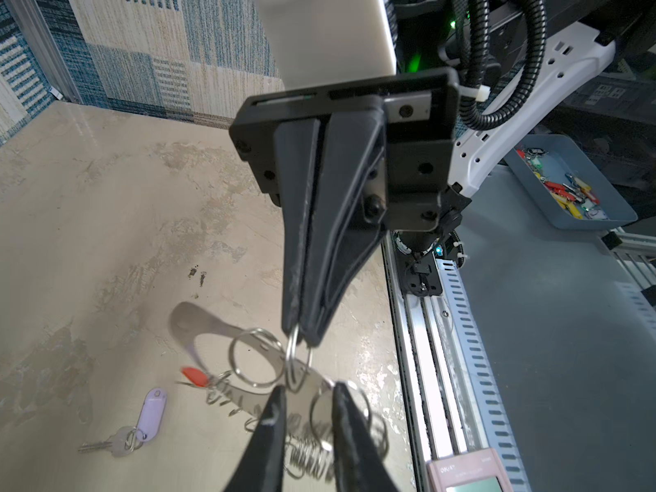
<question>Report the depth value at the red-headed key at 194,375. Round it.</question>
<answer>about 33 cm</answer>
<question>From this vantage point, how far off is the lilac-headed key at 150,413? Round it.</question>
<answer>about 30 cm</answer>
<question>From the camera's point of view, which is nearer: the point at 156,459 or the point at 298,324?</question>
<answer>the point at 298,324</answer>
<question>Depth-wise, which is further back, the point at 317,157 or the point at 272,407?</question>
<answer>the point at 317,157</answer>
<question>whats closer to the camera the point at 443,148 or the point at 481,356</question>
<answer>the point at 443,148</answer>
<question>The point at 313,93 is how far from the camera? Round it.</question>
<answer>about 12 cm</answer>
<question>Say how far the point at 156,459 is from the point at 298,324. Round it.</question>
<answer>about 30 cm</answer>
